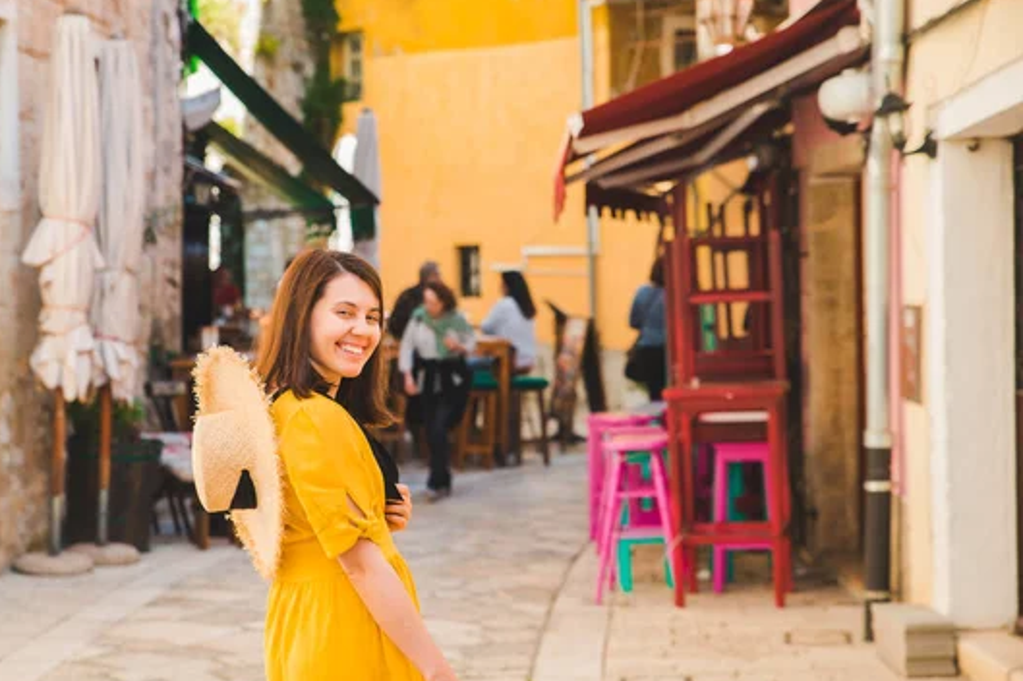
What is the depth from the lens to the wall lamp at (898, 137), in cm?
709.4
